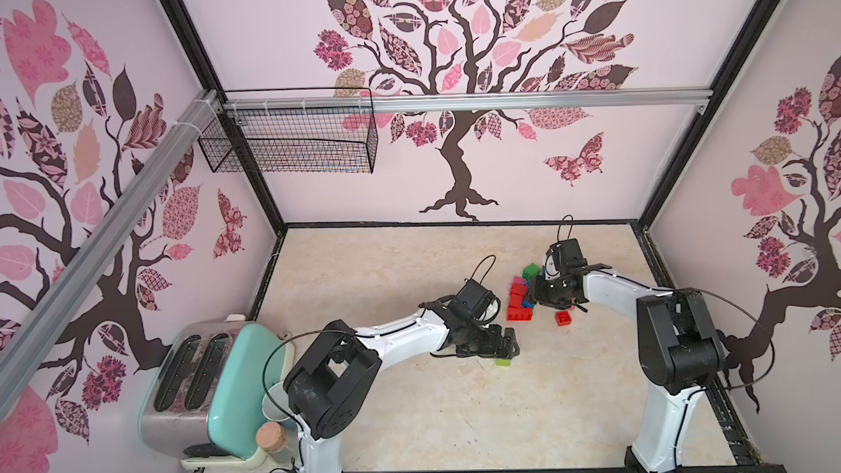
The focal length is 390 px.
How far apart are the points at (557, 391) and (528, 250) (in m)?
0.432
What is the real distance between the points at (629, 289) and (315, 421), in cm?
50.4
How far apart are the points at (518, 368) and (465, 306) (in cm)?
30.1
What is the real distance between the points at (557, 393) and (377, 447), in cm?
41.6
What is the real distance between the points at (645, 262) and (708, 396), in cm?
39.6
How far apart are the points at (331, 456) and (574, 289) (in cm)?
52.6
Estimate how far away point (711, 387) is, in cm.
92.3
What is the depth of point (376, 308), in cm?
104.0
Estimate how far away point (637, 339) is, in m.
0.579
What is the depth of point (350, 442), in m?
0.826
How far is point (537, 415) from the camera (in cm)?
86.2
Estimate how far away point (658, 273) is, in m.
1.145
